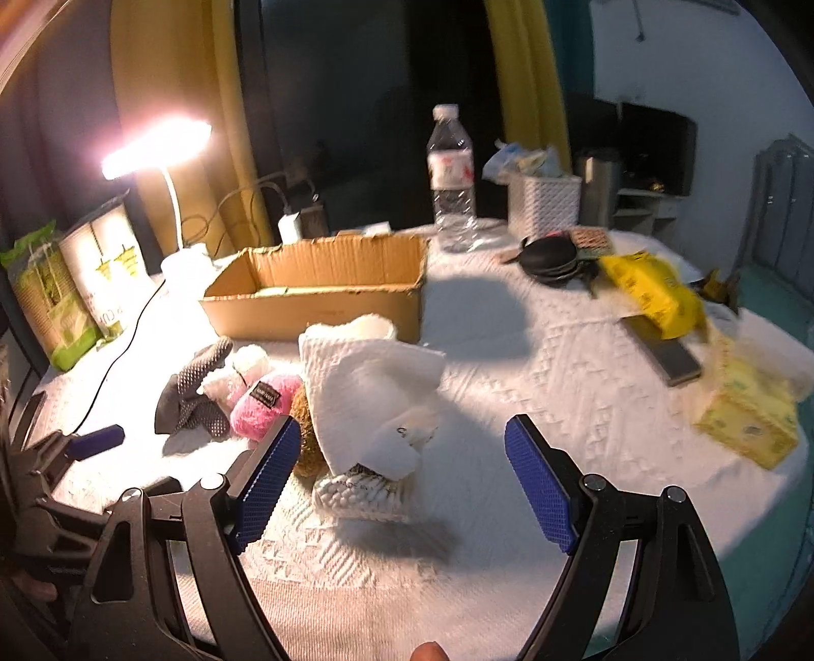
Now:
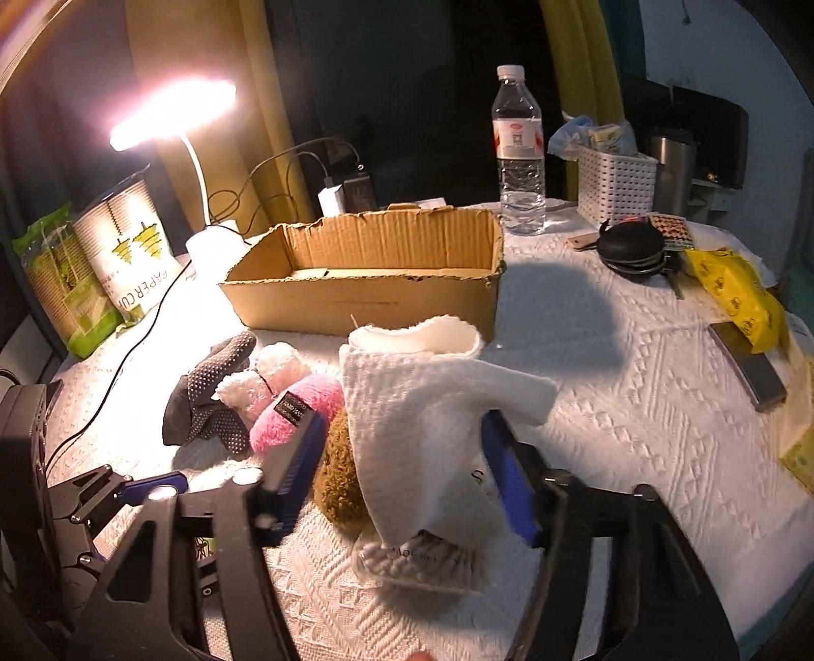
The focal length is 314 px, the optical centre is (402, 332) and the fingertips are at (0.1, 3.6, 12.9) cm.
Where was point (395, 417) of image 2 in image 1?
[334, 374]
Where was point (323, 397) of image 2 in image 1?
[287, 384]
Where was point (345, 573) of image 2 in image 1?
[309, 518]
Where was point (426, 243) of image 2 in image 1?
[368, 264]
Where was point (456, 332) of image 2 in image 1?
[378, 324]
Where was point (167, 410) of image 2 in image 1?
[159, 403]
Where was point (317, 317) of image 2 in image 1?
[280, 326]
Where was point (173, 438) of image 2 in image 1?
[164, 427]
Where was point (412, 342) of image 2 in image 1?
[346, 332]
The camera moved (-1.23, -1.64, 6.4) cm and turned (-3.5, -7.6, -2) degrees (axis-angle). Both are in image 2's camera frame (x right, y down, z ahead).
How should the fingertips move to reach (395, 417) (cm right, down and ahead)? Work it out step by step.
In image 1: (334, 374)
Lens distortion: small
With the camera's turn undone = (334, 374) rotated by (3.5, 7.6, 2) degrees = (376, 352)
Disparity in y = 352 - 417 = -65 px
Pixels from centre = 352 - 332 = 20 px
Depth = (focal length × move down - pixels from centre × move ahead) / disparity = (314 × (-1.64) - 20 × 6.4) / (-65) = (-514.96 - 128) / (-65) = -642.96 / (-65) = 9.9 cm
Right of the camera = (x - centre x) × depth / focal length = (395 - 402) × 9.9 / 314 = -0.2 cm
Down from the camera = (y - centre y) × depth / focal length = (417 - 332) × 9.9 / 314 = 2.7 cm
From the fingertips = (right, down, depth) - fingertips = (-0.2, 2.7, 9.9) - (0.1, 3.6, 12.9) = (-0.3, -0.9, -3.0) cm
Is that point where the fingertips would close? maybe
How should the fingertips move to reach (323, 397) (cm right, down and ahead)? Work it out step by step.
In image 1: (287, 384)
Lens distortion: small
With the camera's turn undone = (287, 384) rotated by (3.5, 7.6, 2) degrees = (332, 360)
Disparity in y = 360 - 397 = -37 px
Pixels from centre = 360 - 332 = 28 px
Depth = (focal length × move down - pixels from centre × move ahead) / disparity = (314 × (-1.64) - 28 × 6.4) / (-37) = (-514.96 - 179.2) / (-37) = -694.16 / (-37) = 18.8 cm
Right of the camera ≈ -4.9 cm
Down from the camera ≈ 4.1 cm
From the fingertips = (right, down, depth) - fingertips = (-4.9, 4.1, 18.8) - (0.1, 3.6, 12.9) = (-5.0, 0.5, 5.9) cm
Is that point where the fingertips would close? no
